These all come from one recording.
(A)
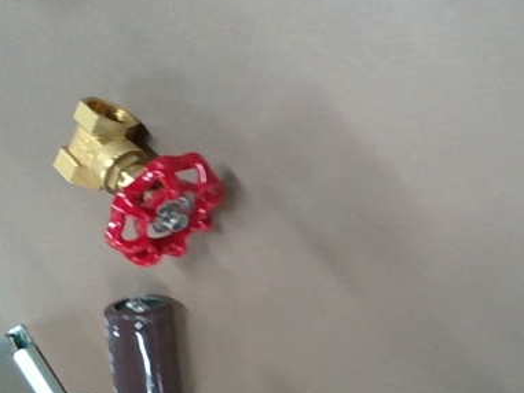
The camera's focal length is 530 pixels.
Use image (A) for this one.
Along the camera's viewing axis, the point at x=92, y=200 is 26.3 cm out.
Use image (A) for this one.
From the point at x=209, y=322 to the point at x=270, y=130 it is 9.4 cm.
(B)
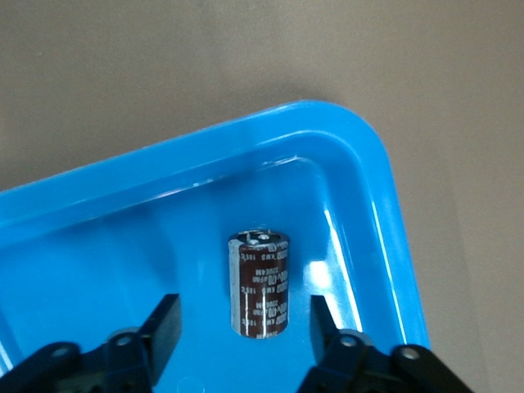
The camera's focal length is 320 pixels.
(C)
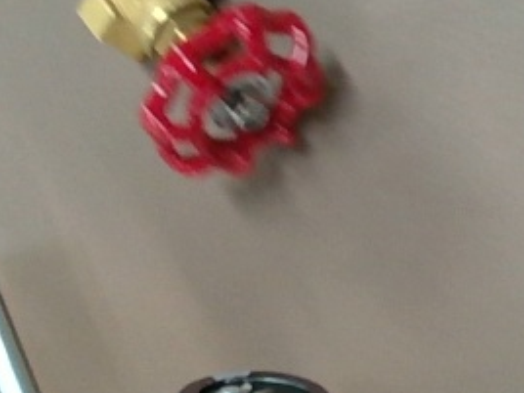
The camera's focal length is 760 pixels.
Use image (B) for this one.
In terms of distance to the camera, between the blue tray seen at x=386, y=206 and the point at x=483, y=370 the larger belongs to the point at x=483, y=370.
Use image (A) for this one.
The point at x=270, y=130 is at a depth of 22.4 cm.
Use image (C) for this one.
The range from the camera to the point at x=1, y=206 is 27.9 cm.
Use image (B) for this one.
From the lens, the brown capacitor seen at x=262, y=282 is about 14.3 cm away.
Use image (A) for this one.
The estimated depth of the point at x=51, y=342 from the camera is 28.7 cm.
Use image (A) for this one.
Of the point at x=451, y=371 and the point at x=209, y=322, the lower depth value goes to the point at x=451, y=371.
